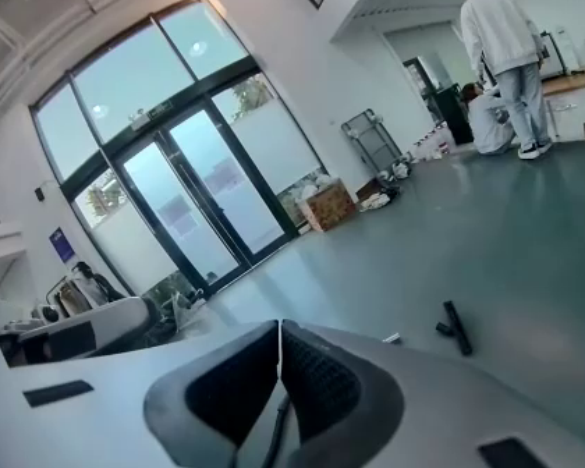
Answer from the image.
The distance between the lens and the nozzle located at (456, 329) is 0.76 m.
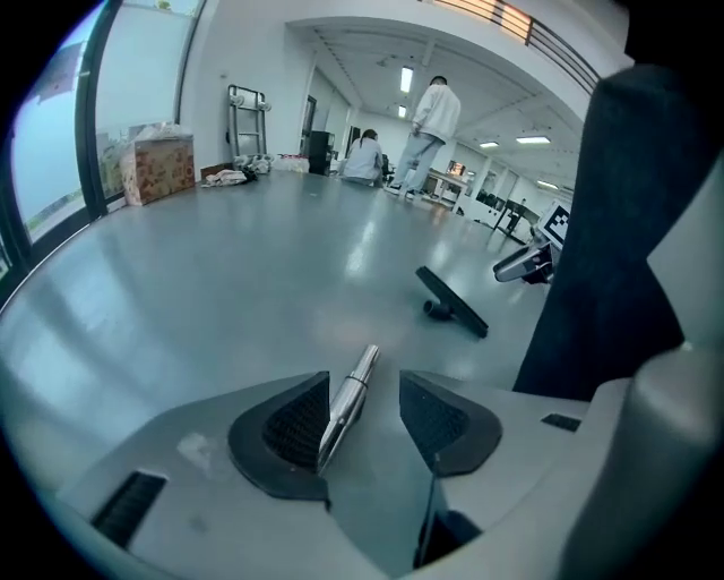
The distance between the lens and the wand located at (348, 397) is 0.22 m.
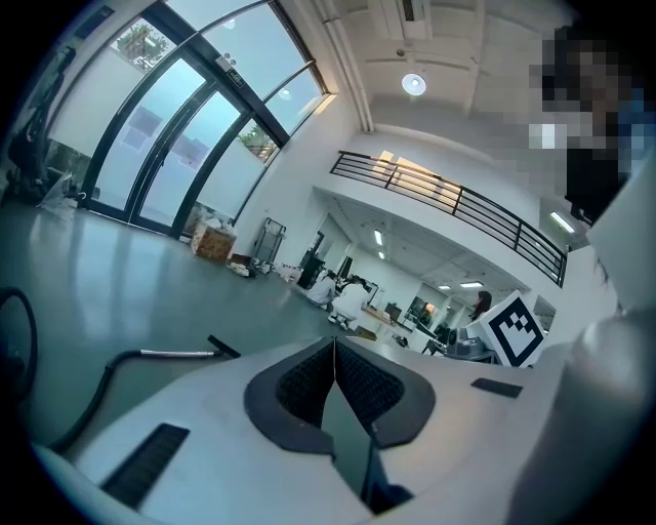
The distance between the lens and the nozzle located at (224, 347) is 0.88 m.
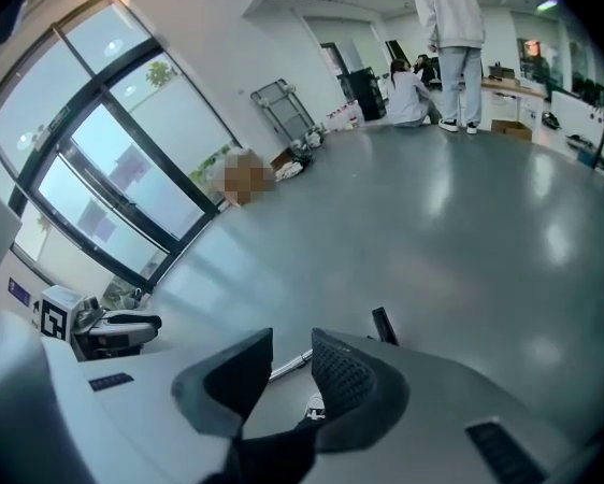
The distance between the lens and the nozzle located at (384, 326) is 0.50 m.
